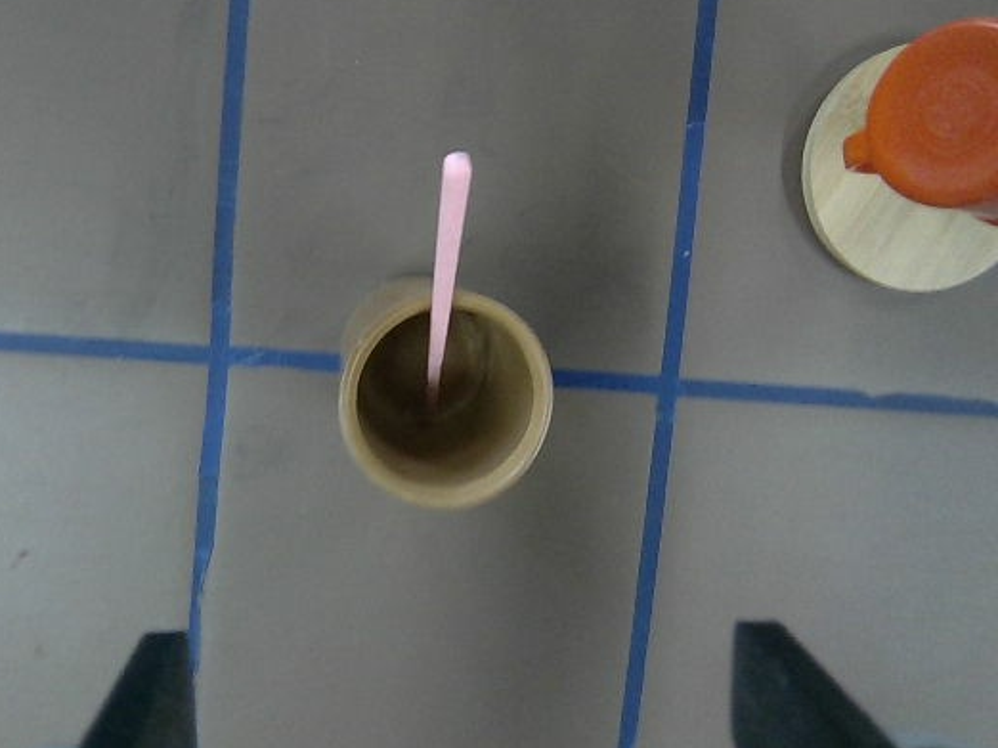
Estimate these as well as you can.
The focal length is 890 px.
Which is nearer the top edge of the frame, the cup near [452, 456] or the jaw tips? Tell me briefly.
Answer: The cup near [452, 456] is closer to the top edge than the jaw tips.
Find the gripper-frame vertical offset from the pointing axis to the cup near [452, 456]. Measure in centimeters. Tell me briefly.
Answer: It's 2.6 centimeters down in the gripper's frame.
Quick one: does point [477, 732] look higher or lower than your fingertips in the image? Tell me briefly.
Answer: In the image, point [477, 732] appears lower than the fingertips.
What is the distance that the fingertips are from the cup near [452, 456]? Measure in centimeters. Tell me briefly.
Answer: Approximately 22.9 centimeters.
